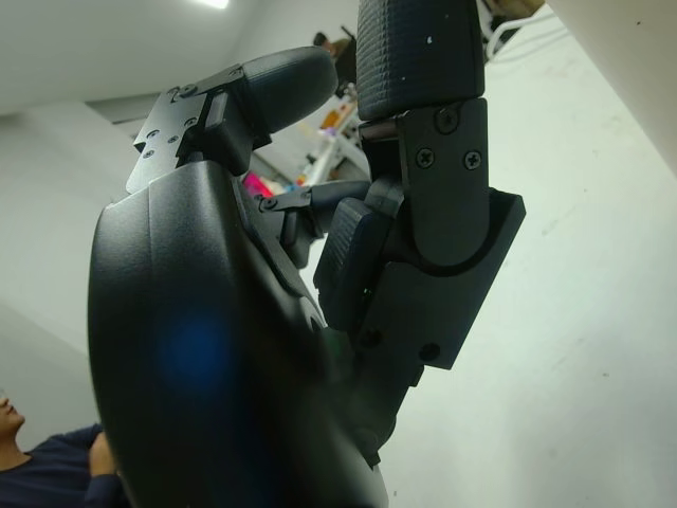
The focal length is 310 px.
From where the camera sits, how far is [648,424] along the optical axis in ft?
0.36

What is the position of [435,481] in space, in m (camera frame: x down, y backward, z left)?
(0.125, -0.166, -0.056)

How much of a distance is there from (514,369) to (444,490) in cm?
7.1

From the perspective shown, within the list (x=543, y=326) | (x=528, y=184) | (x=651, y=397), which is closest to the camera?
(x=651, y=397)

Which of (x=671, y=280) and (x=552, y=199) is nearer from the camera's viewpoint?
(x=671, y=280)

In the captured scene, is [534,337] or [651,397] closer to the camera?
[651,397]

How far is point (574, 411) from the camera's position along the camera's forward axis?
132 millimetres

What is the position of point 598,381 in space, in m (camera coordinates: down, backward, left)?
(0.058, -0.132, -0.114)

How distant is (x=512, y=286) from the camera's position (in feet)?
0.66

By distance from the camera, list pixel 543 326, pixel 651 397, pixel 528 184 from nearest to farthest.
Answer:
1. pixel 651 397
2. pixel 543 326
3. pixel 528 184

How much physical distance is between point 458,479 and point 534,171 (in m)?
0.22

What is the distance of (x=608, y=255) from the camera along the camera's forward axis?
6.28 inches

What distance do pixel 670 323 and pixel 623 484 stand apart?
64 millimetres

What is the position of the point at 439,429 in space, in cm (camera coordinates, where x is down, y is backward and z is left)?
(10.7, -18.3, -6.4)

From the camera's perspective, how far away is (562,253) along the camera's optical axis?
185 millimetres

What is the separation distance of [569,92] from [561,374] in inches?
10.22

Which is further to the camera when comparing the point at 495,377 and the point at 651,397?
the point at 495,377

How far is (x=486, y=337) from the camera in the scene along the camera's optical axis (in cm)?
19.4

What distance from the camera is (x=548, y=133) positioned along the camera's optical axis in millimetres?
268

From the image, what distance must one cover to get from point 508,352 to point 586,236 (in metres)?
0.08

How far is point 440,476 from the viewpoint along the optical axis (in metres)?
0.17

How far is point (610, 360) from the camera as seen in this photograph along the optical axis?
0.13 metres

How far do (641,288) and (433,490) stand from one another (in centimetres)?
14.1
